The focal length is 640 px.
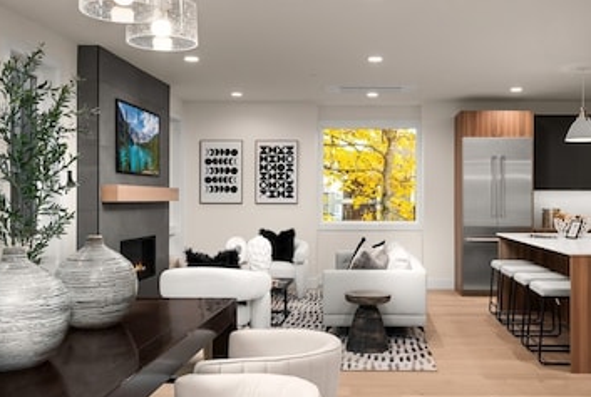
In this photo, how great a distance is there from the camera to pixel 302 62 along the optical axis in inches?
251

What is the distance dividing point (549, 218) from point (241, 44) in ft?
15.9

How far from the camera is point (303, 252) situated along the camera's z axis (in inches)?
311

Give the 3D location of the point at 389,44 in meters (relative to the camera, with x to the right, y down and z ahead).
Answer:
(0.82, -1.35, 5.58)

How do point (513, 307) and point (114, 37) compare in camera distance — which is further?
point (513, 307)

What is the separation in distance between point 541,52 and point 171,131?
5048 millimetres

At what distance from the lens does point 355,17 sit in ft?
15.6

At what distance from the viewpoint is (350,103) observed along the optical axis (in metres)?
8.84

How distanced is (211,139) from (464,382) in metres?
5.59

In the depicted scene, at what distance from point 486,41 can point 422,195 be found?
12.2ft

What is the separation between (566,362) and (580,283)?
75cm

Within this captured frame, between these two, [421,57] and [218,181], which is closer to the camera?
[421,57]

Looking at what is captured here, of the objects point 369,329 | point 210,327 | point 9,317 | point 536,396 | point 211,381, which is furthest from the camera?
point 369,329

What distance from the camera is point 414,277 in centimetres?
550

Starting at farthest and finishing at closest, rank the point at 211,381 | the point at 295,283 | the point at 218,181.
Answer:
the point at 218,181
the point at 295,283
the point at 211,381

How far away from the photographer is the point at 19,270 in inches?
72.2

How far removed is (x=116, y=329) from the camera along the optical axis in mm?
2355

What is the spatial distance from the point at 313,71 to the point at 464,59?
1.57 meters

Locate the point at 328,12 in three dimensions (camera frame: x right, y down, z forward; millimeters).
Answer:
(244, -1354, 4633)

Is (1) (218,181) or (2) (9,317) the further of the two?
(1) (218,181)

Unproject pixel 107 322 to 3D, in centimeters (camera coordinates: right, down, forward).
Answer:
(-67, 44, 232)

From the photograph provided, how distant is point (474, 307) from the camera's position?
740 cm

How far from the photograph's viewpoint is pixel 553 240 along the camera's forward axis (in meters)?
6.04
